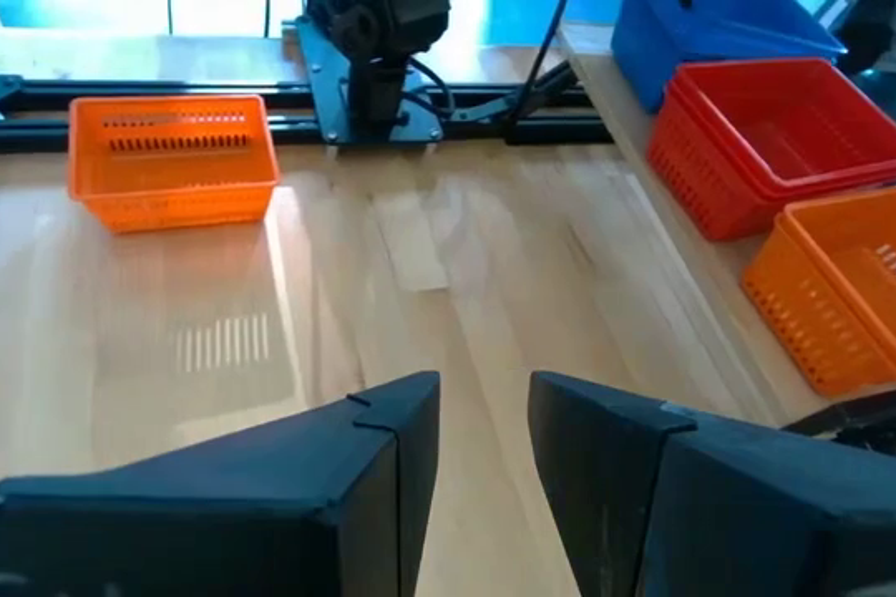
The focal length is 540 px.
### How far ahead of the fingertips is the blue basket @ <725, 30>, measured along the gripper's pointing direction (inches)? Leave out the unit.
14.3

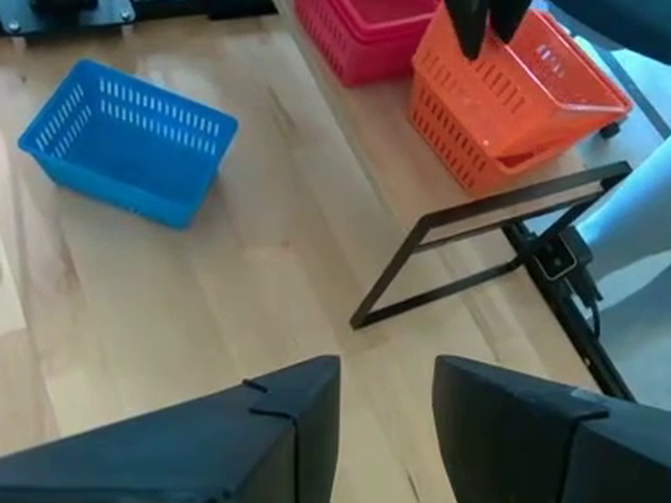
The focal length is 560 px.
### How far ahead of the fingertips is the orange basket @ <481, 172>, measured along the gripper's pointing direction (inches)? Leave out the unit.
12.0

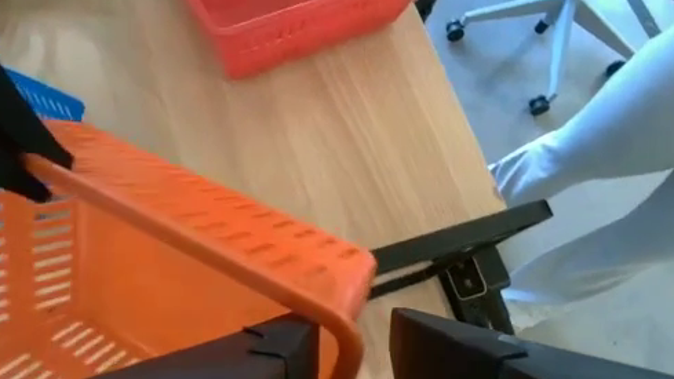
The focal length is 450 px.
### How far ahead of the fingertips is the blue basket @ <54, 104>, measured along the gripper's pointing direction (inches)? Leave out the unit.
11.7

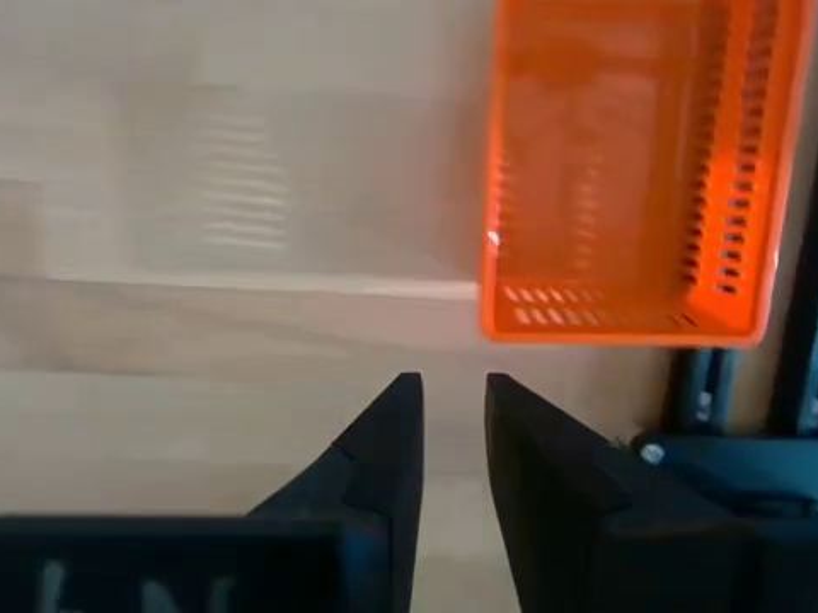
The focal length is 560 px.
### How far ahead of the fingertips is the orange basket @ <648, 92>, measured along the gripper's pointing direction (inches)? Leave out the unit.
6.7

